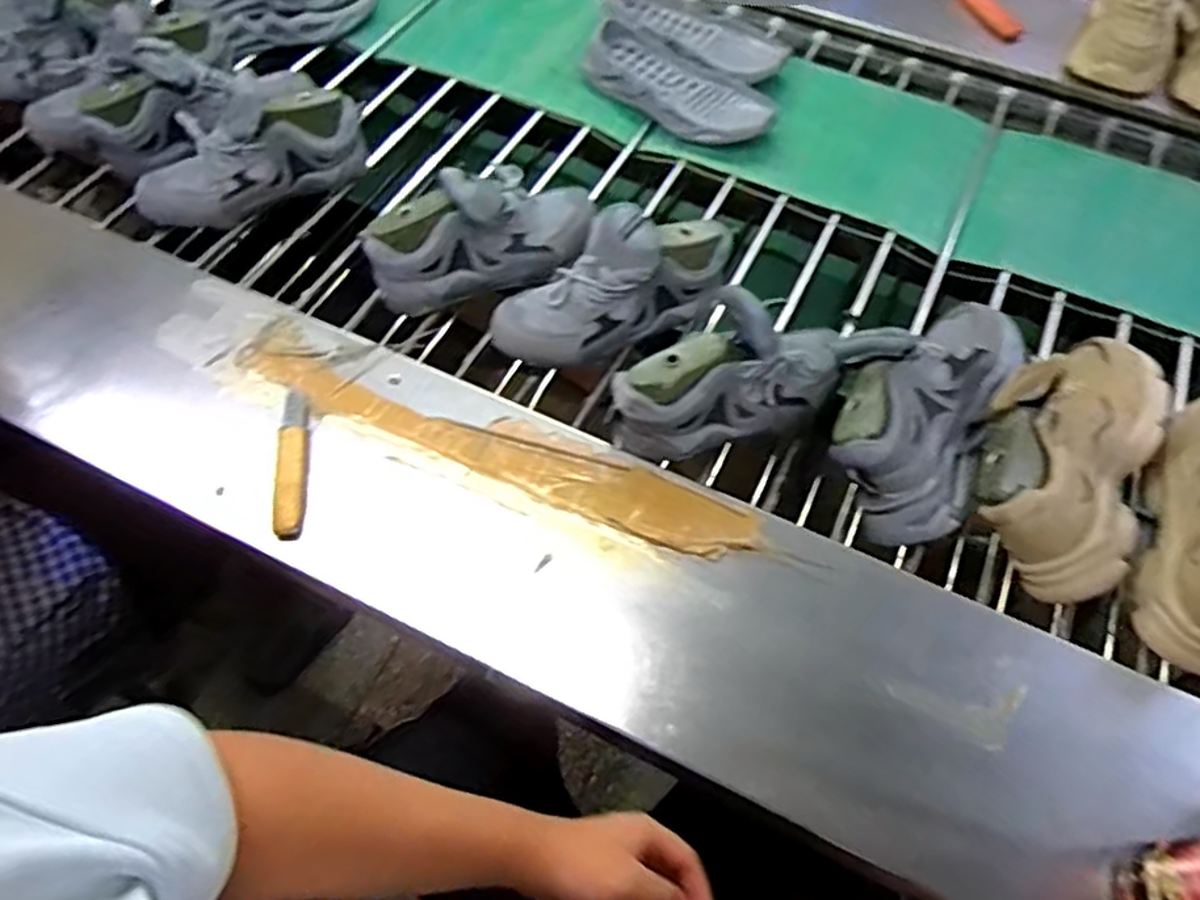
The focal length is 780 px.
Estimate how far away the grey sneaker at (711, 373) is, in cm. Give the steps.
Opposite edges: (656, 462), (820, 329)
Real size across the view ≈ 19.7 cm
Apparent size = √((820 - 656)² + (462 - 329)²) = 211 px
Distance from the camera = focal length × real size / apparent size = 780 × 19.7 / 211 = 72.8 cm
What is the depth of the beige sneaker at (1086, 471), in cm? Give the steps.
Opposite edges: (1111, 338), (1042, 602)
Real size across the view ≈ 26.1 cm
Apparent size = √((1111 - 1042)² + (602 - 338)²) = 273 px
Distance from the camera = focal length × real size / apparent size = 780 × 26.1 / 273 = 74.6 cm
